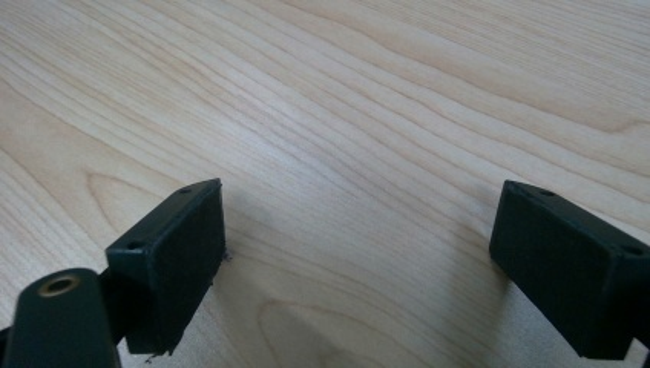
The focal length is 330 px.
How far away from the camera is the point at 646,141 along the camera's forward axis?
0.388 feet

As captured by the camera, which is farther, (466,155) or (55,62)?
(55,62)

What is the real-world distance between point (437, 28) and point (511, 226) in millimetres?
103

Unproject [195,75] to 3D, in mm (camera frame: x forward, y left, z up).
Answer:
(135, 53, 44)

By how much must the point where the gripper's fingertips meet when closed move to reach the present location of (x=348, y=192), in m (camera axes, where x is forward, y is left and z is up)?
(-0.002, 0.001, 0.004)

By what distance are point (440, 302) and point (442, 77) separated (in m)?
0.087

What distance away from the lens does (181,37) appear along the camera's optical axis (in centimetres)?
14.6

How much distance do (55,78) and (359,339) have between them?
0.154 metres

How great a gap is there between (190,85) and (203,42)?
0.025 m

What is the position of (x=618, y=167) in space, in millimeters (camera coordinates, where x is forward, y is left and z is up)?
(113, -101, 5)

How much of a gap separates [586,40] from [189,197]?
171 mm

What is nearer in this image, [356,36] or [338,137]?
[338,137]

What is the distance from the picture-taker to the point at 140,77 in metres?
0.135

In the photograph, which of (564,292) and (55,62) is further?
(55,62)

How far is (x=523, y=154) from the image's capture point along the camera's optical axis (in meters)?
0.117

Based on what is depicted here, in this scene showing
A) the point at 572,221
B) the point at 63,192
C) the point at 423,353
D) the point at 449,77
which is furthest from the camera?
the point at 449,77

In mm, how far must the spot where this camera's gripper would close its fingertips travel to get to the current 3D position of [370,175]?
11

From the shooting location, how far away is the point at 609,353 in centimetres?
6.1

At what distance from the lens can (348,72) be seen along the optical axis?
13.5 centimetres

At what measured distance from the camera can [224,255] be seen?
4.01 inches

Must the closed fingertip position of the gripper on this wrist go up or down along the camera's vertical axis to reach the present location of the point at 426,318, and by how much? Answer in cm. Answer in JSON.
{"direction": "down", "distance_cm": 3.1}

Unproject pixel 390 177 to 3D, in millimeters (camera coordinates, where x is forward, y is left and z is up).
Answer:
(113, -22, 2)

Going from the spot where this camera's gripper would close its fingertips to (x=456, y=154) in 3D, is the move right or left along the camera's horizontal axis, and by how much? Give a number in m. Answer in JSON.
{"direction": "right", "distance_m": 0.037}

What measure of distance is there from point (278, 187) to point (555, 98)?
112 millimetres

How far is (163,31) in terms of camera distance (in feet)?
0.487

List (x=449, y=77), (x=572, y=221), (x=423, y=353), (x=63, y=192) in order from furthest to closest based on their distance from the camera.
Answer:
(x=449, y=77)
(x=63, y=192)
(x=423, y=353)
(x=572, y=221)

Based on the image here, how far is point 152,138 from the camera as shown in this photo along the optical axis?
0.398 feet
